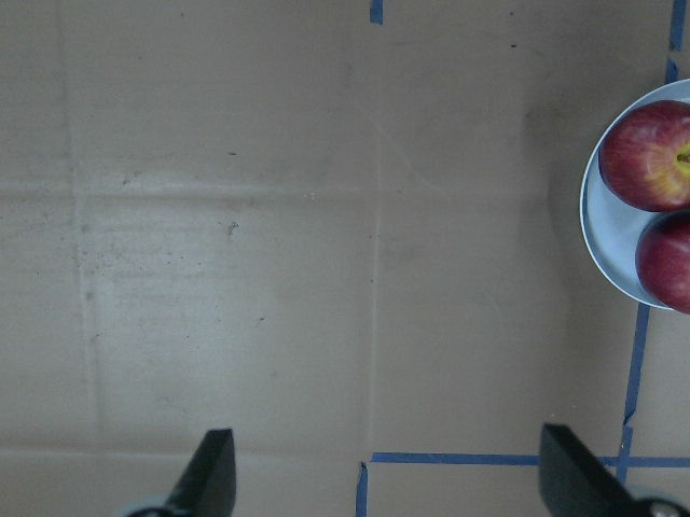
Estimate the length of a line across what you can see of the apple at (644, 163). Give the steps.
True size ≈ 7.3 cm
Edges: (644, 106), (644, 209)
Size in pixels = 209 - 106 = 103 px
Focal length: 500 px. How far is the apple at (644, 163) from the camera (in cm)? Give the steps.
Distance = focal length * true size / size in pixels = 500 * 7.3 / 103 = 35.4 cm
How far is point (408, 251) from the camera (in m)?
0.42
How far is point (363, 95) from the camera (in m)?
0.40
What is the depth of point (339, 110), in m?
0.40
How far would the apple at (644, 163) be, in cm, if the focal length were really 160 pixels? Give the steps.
Distance = focal length * true size / size in pixels = 160 * 7.3 / 103 = 11.3 cm
